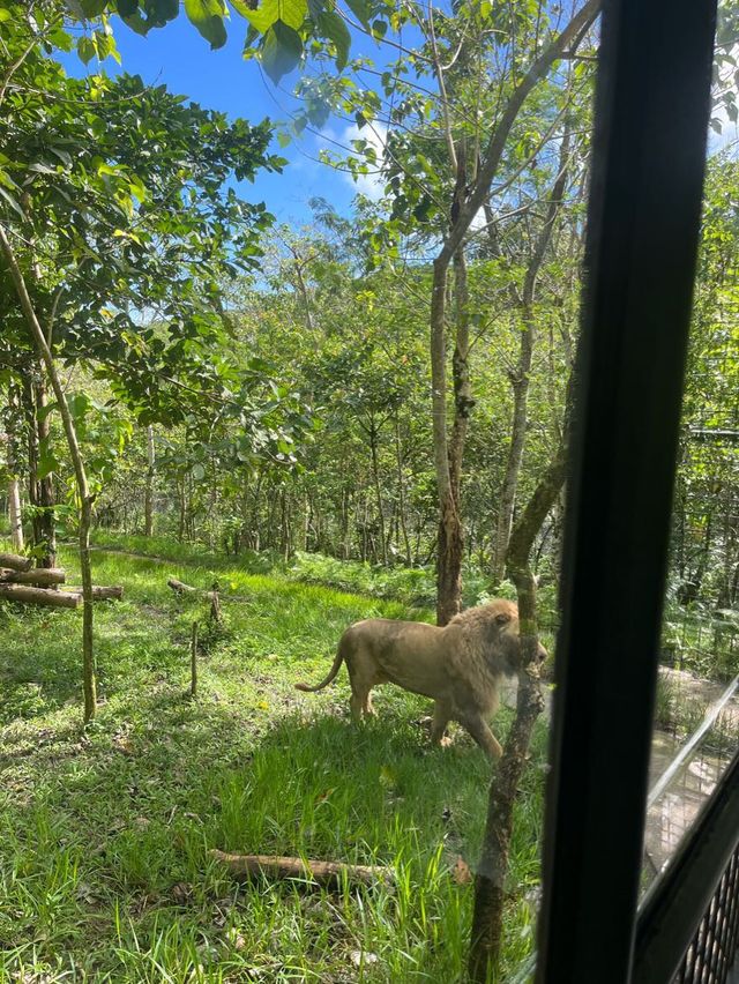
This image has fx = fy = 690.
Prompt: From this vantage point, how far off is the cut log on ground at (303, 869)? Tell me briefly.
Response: The camera is separated from the cut log on ground at (303, 869) by 420.4 cm.

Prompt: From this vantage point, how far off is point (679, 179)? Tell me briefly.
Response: The camera is separated from point (679, 179) by 158.4 cm.

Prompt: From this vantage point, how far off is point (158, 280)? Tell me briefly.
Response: The camera is separated from point (158, 280) by 542.8 cm.

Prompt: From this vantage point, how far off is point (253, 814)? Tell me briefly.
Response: The camera is separated from point (253, 814) by 462.5 cm.

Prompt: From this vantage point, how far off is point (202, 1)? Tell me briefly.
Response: The camera is separated from point (202, 1) by 216.6 cm.

